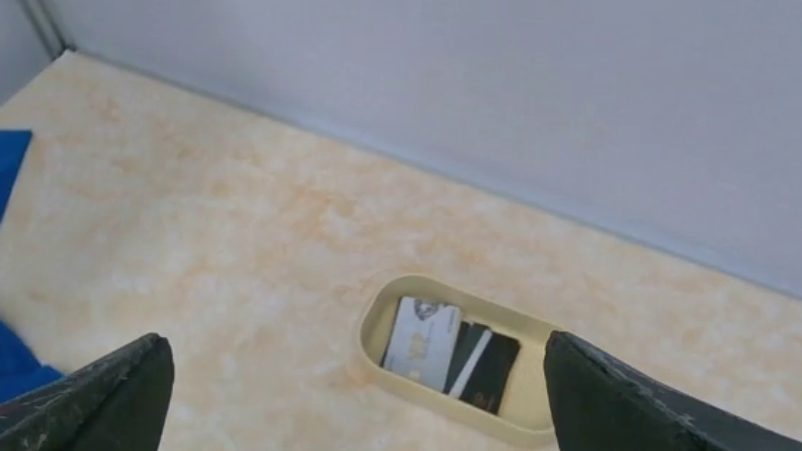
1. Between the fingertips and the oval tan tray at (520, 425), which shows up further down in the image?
The oval tan tray at (520, 425)
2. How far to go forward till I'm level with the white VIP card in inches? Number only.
9.5
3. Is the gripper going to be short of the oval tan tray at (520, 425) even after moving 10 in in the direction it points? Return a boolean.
False
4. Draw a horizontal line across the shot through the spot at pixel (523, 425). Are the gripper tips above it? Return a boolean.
True
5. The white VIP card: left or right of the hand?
right
